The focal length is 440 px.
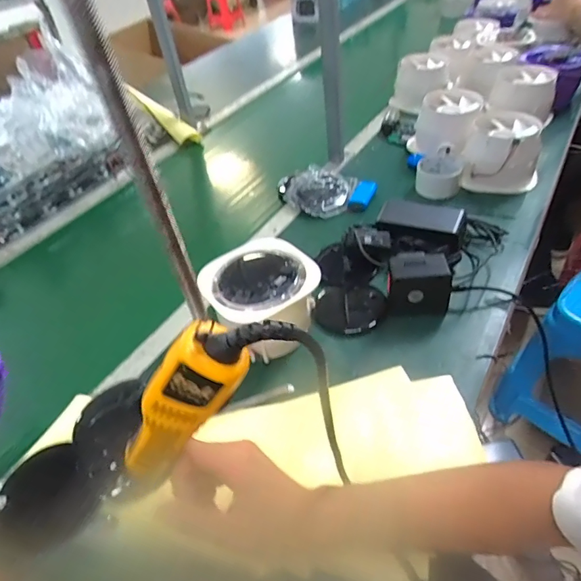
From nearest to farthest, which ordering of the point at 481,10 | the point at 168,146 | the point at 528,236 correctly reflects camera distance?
the point at 528,236, the point at 168,146, the point at 481,10

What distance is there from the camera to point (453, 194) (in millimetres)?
786

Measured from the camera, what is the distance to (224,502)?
32.8cm

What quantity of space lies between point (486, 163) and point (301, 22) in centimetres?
151.5

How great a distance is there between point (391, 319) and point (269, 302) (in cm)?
18.6

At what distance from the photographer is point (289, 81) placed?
146.8 centimetres

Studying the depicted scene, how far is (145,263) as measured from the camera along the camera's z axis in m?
1.020

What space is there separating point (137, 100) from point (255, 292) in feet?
2.991

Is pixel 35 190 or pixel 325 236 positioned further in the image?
pixel 35 190

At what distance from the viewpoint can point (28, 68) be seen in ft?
3.814

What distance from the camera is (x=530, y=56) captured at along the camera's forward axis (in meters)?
1.005

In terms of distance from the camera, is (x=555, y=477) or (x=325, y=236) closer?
(x=555, y=477)

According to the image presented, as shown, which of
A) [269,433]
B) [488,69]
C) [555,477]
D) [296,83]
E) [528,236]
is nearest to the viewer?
[555,477]

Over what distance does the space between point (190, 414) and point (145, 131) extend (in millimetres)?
1088

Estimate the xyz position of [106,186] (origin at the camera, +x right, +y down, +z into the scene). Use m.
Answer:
(-0.407, -0.228, 0.960)

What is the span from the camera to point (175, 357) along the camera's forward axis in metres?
0.228

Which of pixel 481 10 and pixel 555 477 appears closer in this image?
pixel 555 477

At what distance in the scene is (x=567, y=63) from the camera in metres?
0.930

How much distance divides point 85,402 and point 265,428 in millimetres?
239

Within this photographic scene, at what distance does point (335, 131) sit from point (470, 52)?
0.445 metres

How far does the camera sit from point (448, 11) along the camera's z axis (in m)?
1.779

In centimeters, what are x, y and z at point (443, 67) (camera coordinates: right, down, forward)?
(37.2, -54.3, 105.9)

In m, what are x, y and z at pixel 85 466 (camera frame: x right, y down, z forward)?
(-0.217, 0.187, 0.462)
